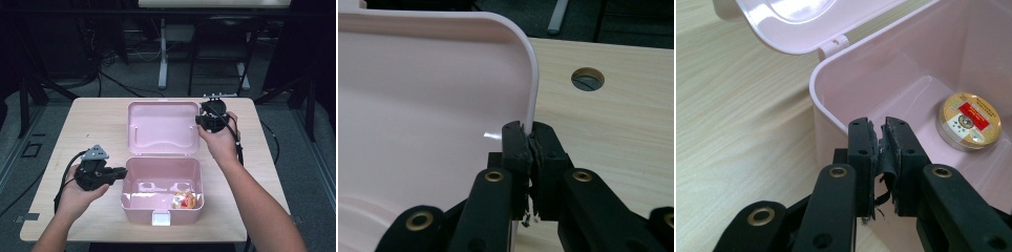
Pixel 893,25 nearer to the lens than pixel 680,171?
Yes
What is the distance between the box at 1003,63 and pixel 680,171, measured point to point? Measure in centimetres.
34.1 cm
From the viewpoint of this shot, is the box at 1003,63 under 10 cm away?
No
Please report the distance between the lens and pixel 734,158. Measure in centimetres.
23.2 cm
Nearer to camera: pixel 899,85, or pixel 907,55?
Pixel 907,55
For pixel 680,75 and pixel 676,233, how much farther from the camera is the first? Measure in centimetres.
7.9 cm
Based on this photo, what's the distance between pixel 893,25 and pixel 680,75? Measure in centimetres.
25.3 cm
